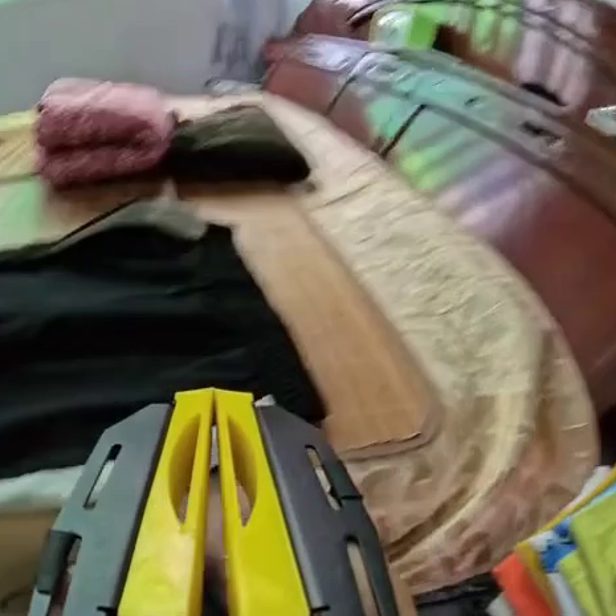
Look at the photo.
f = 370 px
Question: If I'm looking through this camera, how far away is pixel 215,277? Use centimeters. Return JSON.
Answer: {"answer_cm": 53}

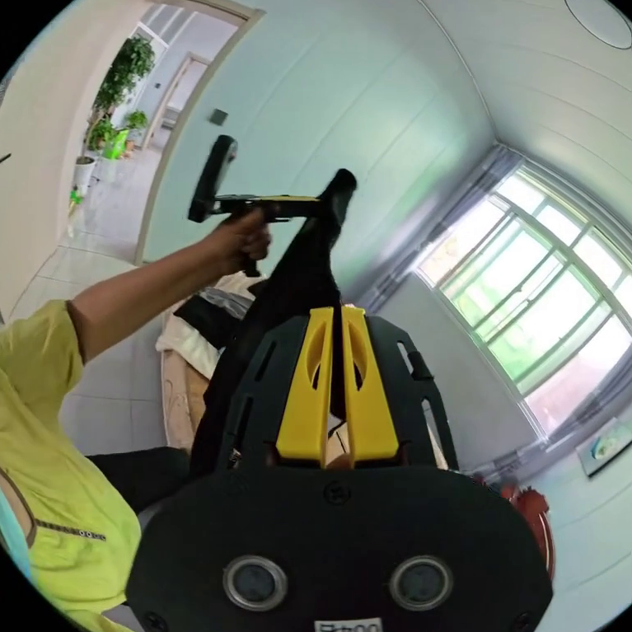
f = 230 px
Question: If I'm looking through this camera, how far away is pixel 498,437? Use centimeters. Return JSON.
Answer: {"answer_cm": 198}

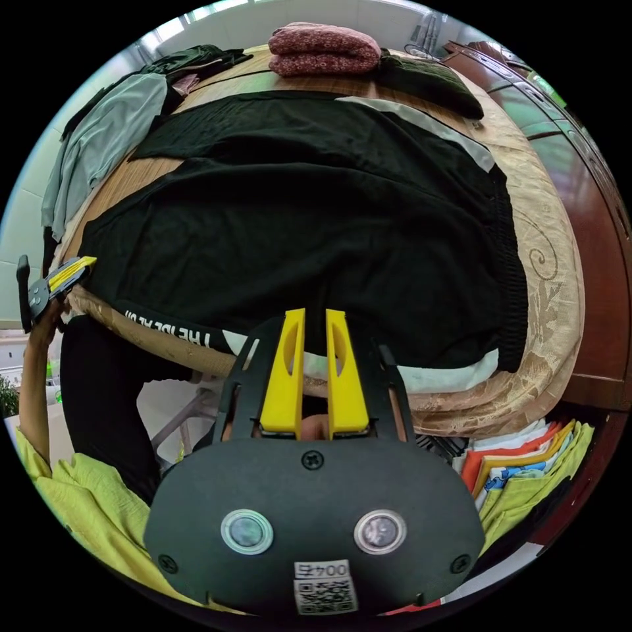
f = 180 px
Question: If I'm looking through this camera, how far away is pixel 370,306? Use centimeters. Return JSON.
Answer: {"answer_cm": 21}

